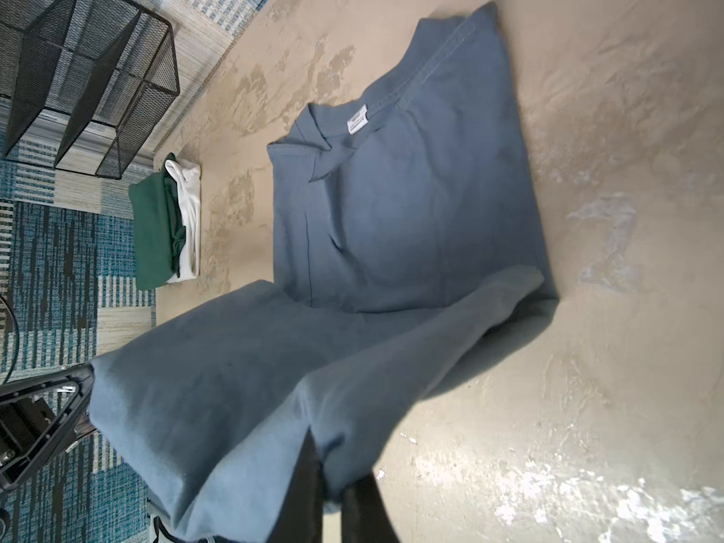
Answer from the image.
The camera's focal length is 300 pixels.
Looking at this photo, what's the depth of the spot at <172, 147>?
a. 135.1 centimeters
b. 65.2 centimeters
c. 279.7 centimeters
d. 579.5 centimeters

b. 65.2 centimeters

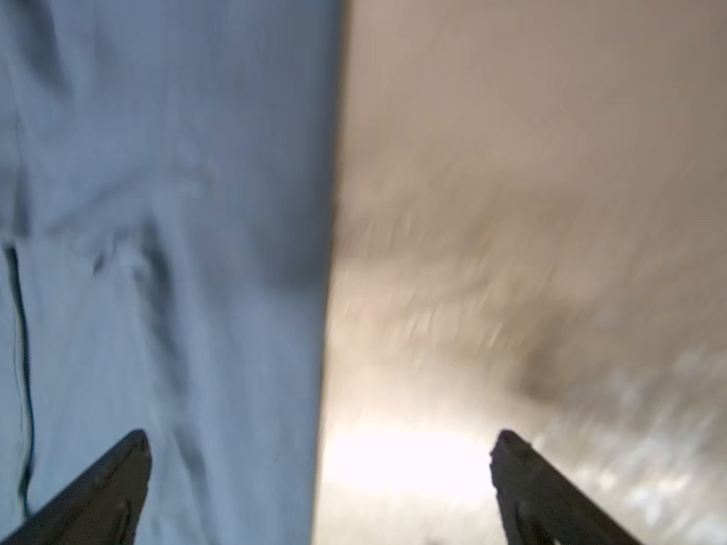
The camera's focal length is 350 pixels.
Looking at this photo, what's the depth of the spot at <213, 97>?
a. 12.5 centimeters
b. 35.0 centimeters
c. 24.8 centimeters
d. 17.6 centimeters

a. 12.5 centimeters

